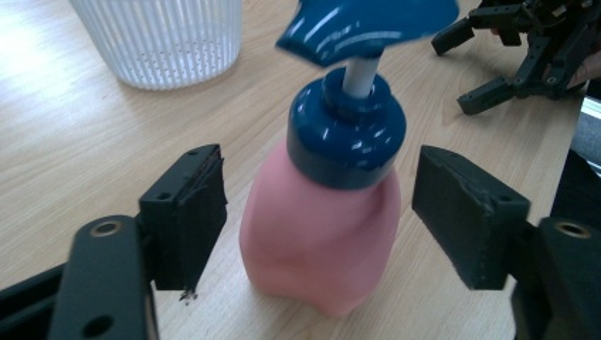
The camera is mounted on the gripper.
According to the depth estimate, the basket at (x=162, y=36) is twenty-three centimetres from the camera.
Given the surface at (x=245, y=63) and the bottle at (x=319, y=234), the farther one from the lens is the surface at (x=245, y=63).
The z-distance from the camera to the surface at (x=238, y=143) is twenty-five centimetres.
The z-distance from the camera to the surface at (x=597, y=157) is one hundred twenty-four centimetres.
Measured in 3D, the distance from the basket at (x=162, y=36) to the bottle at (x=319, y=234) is twenty-one centimetres.
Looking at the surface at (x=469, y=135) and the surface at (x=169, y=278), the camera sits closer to the surface at (x=169, y=278).
